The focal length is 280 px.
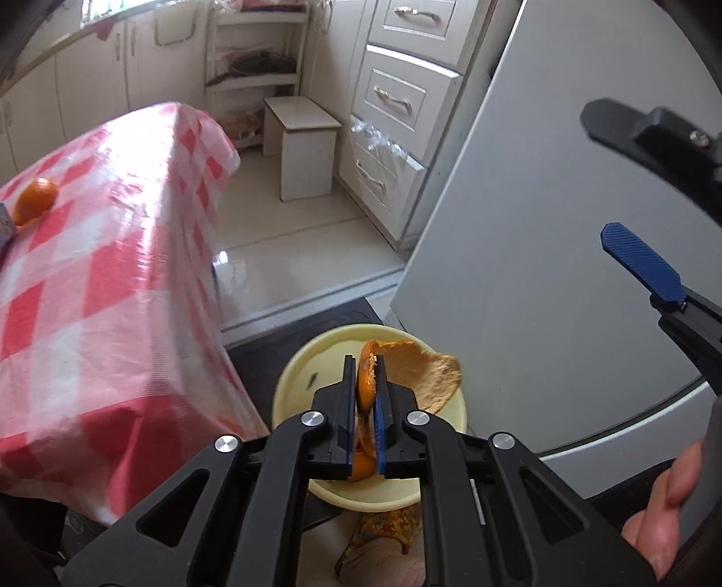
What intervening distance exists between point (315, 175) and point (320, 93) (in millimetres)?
329

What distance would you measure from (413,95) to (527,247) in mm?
423

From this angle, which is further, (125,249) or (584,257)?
(584,257)

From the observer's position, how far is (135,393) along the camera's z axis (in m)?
0.081

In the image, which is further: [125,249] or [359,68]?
[359,68]

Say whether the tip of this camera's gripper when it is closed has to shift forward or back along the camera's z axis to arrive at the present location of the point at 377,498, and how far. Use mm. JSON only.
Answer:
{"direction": "forward", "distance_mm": 105}

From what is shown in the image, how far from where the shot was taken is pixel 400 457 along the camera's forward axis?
0.066 meters

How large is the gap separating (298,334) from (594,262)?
546mm

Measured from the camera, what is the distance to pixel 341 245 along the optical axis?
773 millimetres

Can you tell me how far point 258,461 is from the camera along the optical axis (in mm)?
65

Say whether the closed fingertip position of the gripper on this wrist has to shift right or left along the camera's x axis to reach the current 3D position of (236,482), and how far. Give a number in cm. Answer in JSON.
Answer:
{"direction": "left", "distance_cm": 3.2}

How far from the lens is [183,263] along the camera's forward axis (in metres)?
0.184

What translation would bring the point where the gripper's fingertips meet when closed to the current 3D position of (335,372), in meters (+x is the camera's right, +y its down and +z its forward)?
(-0.034, 0.082, 0.268)

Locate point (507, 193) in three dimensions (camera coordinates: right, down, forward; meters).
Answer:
(0.165, -0.111, 0.262)

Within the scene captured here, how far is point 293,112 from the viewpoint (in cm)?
73.5

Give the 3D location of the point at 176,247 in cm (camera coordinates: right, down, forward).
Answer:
(-12.4, -3.1, 15.8)

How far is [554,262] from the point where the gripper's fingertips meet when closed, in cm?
24.2

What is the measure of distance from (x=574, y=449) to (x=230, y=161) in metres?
0.833

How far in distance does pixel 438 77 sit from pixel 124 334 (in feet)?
1.931

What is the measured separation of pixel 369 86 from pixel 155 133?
0.551 metres

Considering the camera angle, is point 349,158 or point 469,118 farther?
point 349,158

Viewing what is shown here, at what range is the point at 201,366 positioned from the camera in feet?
0.467

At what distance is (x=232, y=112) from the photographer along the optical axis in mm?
859

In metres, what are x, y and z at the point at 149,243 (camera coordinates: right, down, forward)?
(-0.127, -0.030, 0.131)

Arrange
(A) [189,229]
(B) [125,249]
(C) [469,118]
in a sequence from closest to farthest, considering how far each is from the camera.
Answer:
(B) [125,249], (A) [189,229], (C) [469,118]

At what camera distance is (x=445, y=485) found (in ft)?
0.164

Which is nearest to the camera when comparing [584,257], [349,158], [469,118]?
[584,257]
